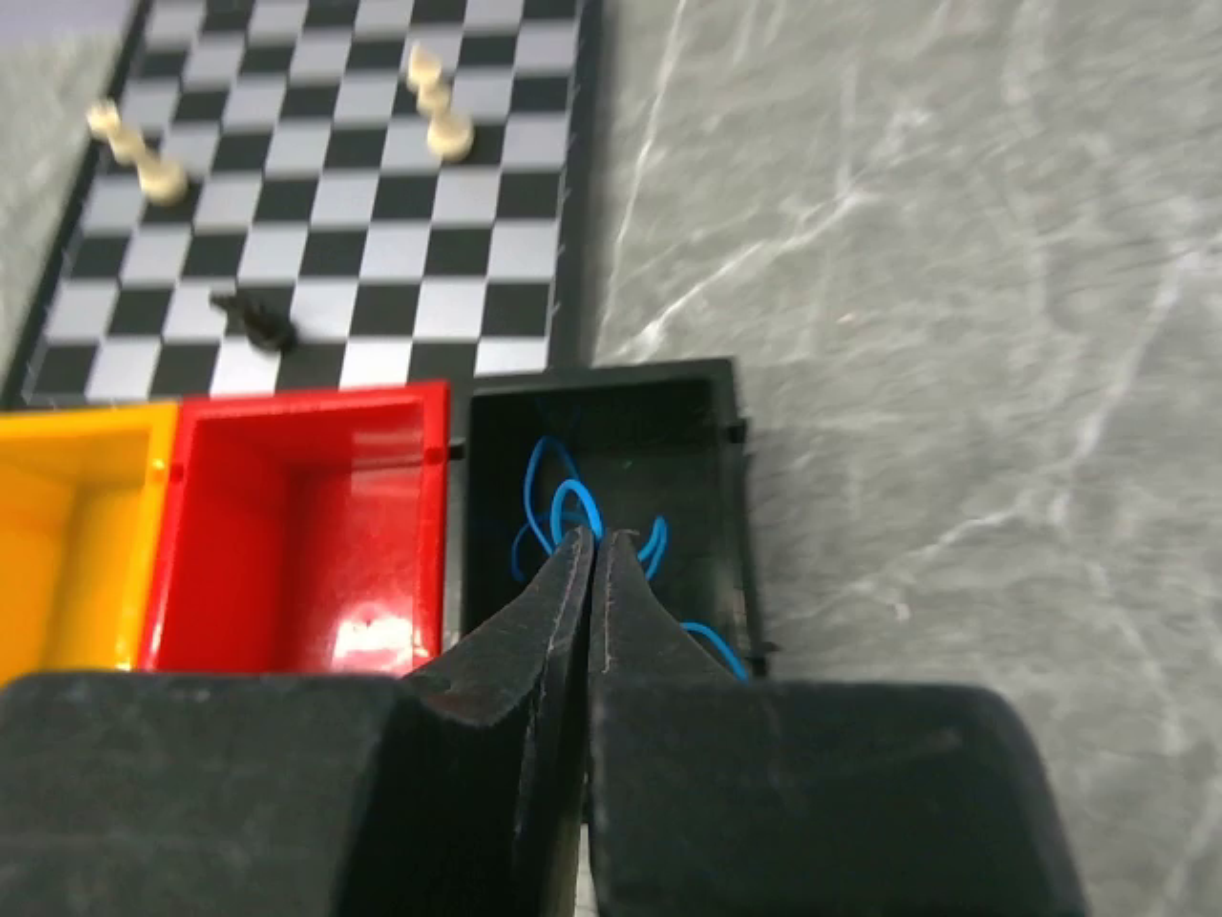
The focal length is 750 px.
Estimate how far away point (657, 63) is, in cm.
46.4
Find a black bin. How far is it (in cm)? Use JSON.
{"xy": [655, 430], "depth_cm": 35.6}
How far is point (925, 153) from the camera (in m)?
0.426
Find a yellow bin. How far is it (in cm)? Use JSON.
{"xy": [83, 472], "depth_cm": 37.0}
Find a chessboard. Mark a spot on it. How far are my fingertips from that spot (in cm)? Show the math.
Where the fingertips would meet: pixel (598, 547), depth ≈ 14.9 cm
Chessboard: pixel (413, 268), depth ≈ 40.4 cm
Ahead = object depth − fingertip depth = 40.4 − 14.9 = 25.5 cm
Right of the fingertips ≈ -10.9 cm
Down from the fingertips ≈ -11.9 cm
Distance = √(ahead² + right² + down²) = √(25.5² + (-10.9)² + (-11.9)²) = 30.2 cm
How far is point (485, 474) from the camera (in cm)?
32.1
